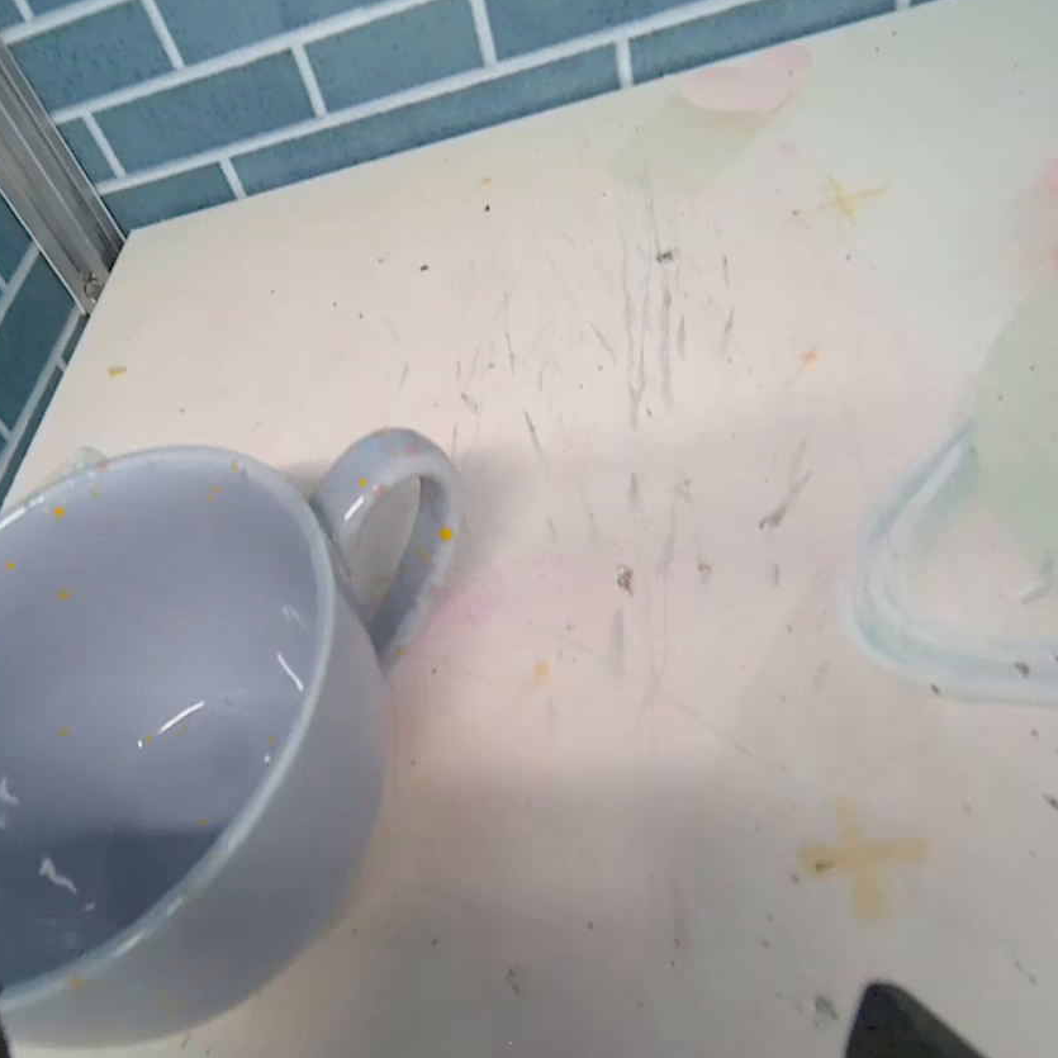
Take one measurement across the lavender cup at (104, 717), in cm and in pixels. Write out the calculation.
Real span ≈ 10.9 cm
Endpoints: (41, 1044), (157, 450)
Apparent span = √((157 − 41)² + (1044 − 450)²) = 605 px
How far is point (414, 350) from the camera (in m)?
0.317
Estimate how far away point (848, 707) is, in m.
0.190
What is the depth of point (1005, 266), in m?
0.253
